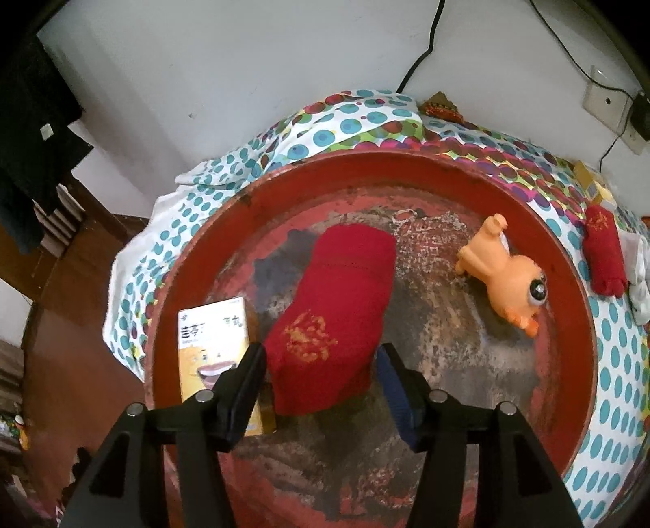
Operator: Would moving the orange plastic toy animal a bit to the left, as the camera sees it, bring it sideways closer to the red sock at (321, 345)?
Robot: yes
Operator: If things can only be pushed rightward in the camera's view, which of the orange plastic toy animal or the red sock at (321, 345) should be pushed to widen the gap between them?
Robot: the orange plastic toy animal
Operator: In a left-to-right scan of the image, is the white-yellow cardboard medicine box at (215, 334) met after or before the midpoint?
Robot: before
